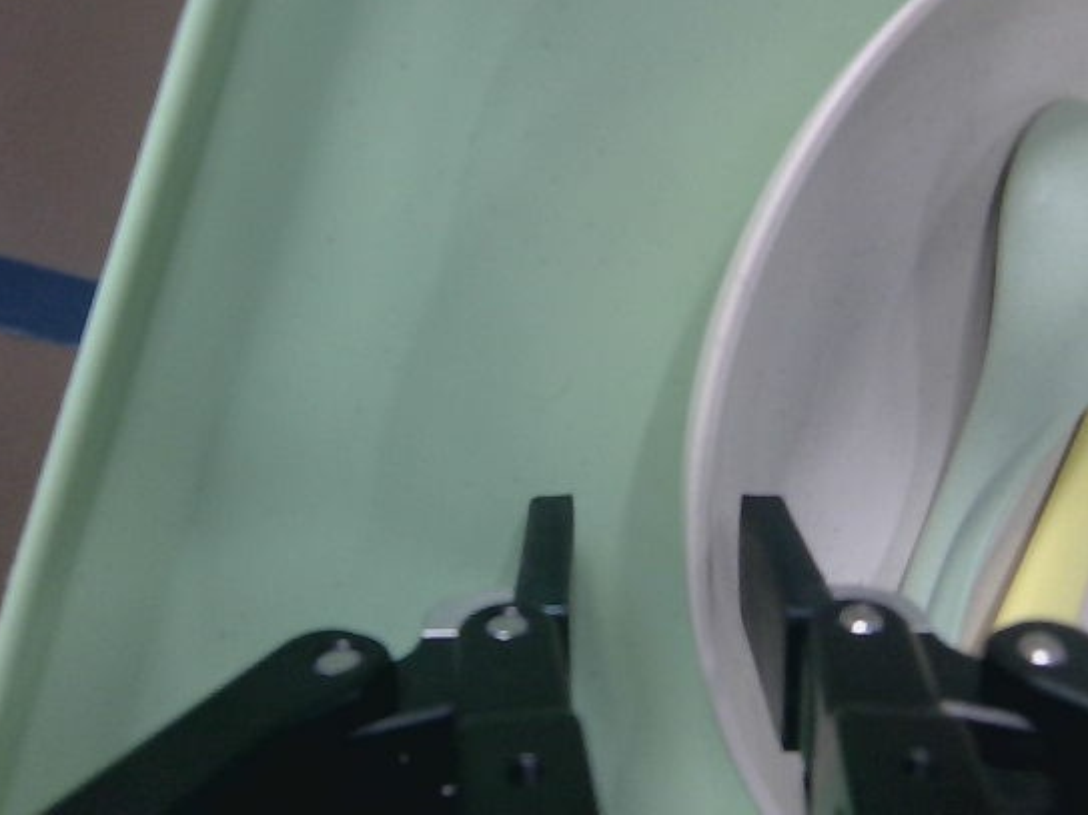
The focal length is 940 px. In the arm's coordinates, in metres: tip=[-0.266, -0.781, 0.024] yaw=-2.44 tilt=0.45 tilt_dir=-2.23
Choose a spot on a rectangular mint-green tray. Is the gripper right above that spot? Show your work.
Rectangular mint-green tray: at (485, 99)
Going straight down, the gripper lands at: (661, 558)
Offset right in the picture ≈ -0.028 m
Offset up in the picture ≈ 0.076 m
Picture right, in the arm's axes = (cos(yaw), sin(yaw)) = (cos(-2.44), sin(-2.44)) = (-0.764, -0.645)
Picture up, in the arm's axes = (-sin(yaw), cos(yaw)) = (0.645, -0.764)
Move = offset right × picture right + offset up × picture up = -0.028 × (-0.764, -0.645) + 0.076 × (0.645, -0.764) = (0.070, -0.040) m
Target = tip + move = (-0.266, -0.781) + (0.070, -0.040) = (-0.196, -0.821) m
Distance to move = √(0.070² + (-0.040)²) = 0.081 m
Lined up (within 0.02 m)? 0.081 ≥ 0.02, so no
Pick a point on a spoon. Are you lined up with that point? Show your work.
Spoon: at (1072, 249)
Going straight down, the gripper lands at: (661, 558)
Offset right in the picture ≈ 0.074 m
Offset up in the picture ≈ 0.051 m
Picture right, in the arm's axes = (cos(yaw), sin(yaw)) = (cos(-2.44), sin(-2.44)) = (-0.764, -0.645)
Picture up, in the arm's axes = (-sin(yaw), cos(yaw)) = (0.645, -0.764)
Move = offset right × picture right + offset up × picture up = 0.074 × (-0.764, -0.645) + 0.051 × (0.645, -0.764) = (-0.024, -0.087) m
Target = tip + move = (-0.266, -0.781) + (-0.024, -0.087) = (-0.290, -0.868) m
Distance to move = √((-0.024)² + (-0.087)²) = 0.090 m
Lined up (within 0.02 m)? 0.090 ≥ 0.02, so no
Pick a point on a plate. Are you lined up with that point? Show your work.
Plate: at (842, 355)
Going straight down, the gripper lands at: (661, 558)
Offset right in the picture ≈ 0.035 m
Offset up in the picture ≈ 0.033 m
Picture right, in the arm's axes = (cos(yaw), sin(yaw)) = (cos(-2.44), sin(-2.44)) = (-0.764, -0.645)
Picture up, in the arm's axes = (-sin(yaw), cos(yaw)) = (0.645, -0.764)
Move = offset right × picture right + offset up × picture up = 0.035 × (-0.764, -0.645) + 0.033 × (0.645, -0.764) = (-0.005, -0.048) m
Target = tip + move = (-0.266, -0.781) + (-0.005, -0.048) = (-0.271, -0.829) m
Distance to move = √((-0.005)² + (-0.048)²) = 0.048 m
Lined up (within 0.02 m)? 0.048 ≥ 0.02, so no
